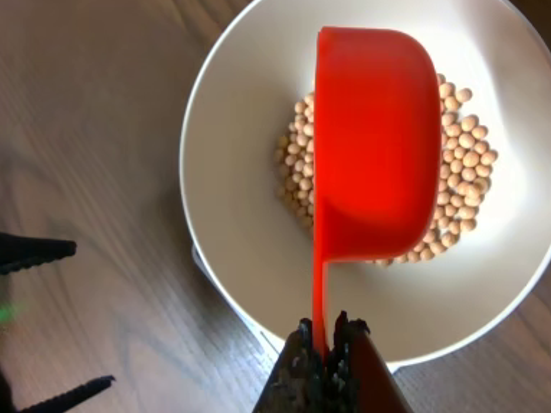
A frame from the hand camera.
Q1. Say whether point [181, 26] sits closer to the lens than point [491, 75] does.
A1. no

Q2. Point [138, 137] is how far from the camera, in inches?
A2. roughly 14.8 in

Q3. Does point [242, 38] appear closer to the camera than point [292, 351] in this picture?
A3. no

Q4. Taking 5 in as the threshold, is point [291, 310] beyond it from the camera?
A4. yes

Q5. How far does point [432, 294] lie from the point of view of this shot, in inches?
A5. roughly 8.4 in

Q6. What's the as-the-crow-flies distance from point [432, 294] to point [242, 38], in inches?
A6. roughly 5.8 in

